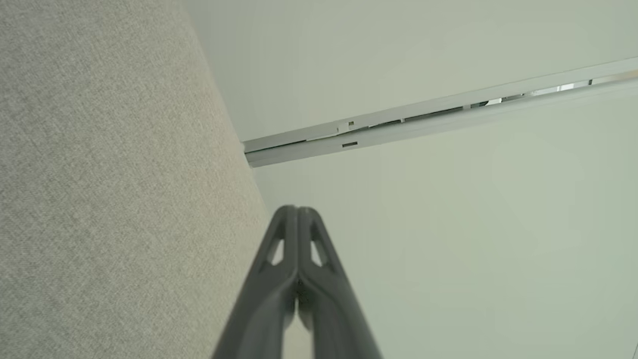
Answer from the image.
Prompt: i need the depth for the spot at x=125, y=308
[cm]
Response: 20.5 cm

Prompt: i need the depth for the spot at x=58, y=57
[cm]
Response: 18.9 cm

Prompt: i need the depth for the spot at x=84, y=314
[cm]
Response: 17.8 cm

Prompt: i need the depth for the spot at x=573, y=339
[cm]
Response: 97.8 cm

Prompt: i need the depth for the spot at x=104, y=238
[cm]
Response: 19.8 cm

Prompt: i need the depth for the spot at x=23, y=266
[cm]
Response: 15.1 cm

